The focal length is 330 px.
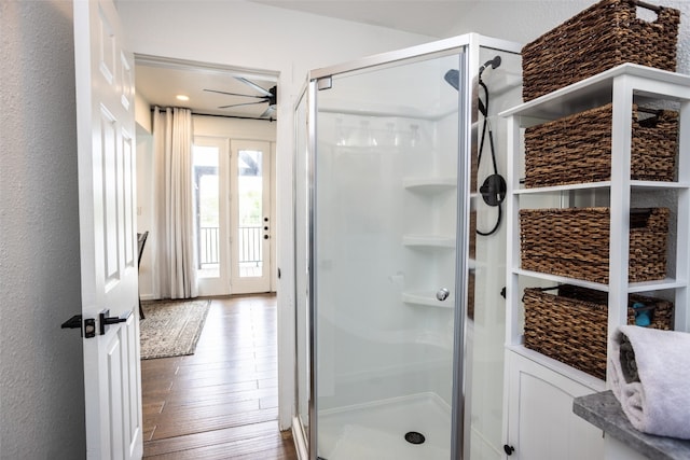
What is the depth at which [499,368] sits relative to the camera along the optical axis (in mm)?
1616

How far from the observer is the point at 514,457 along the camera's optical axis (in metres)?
1.14

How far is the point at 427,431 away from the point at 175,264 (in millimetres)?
4042

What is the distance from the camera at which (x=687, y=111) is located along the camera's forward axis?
94 centimetres

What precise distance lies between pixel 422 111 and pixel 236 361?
2.50m

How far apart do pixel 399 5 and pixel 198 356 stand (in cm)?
311

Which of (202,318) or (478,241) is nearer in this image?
(478,241)

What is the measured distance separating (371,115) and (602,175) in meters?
1.23

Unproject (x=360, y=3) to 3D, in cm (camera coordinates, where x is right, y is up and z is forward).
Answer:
(9, 131, 192)

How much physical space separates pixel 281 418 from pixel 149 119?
13.8ft

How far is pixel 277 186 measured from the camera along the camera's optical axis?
2.06m

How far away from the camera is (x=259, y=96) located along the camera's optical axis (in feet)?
13.1

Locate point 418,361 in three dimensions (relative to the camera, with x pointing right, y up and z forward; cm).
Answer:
(45, -81, 204)

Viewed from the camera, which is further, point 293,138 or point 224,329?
point 224,329

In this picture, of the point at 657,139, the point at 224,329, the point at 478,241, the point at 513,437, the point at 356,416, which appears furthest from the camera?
the point at 224,329

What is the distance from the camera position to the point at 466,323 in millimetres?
1335

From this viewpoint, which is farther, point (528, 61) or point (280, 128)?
point (280, 128)

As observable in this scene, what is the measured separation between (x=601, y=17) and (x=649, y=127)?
34 cm

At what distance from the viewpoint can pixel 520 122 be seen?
1256mm

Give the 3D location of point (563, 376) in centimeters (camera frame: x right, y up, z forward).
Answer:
(65, -44, 99)

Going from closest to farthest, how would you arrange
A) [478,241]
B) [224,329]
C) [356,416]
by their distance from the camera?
[478,241] < [356,416] < [224,329]

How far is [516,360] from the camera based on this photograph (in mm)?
1149

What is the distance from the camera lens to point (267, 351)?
311 centimetres
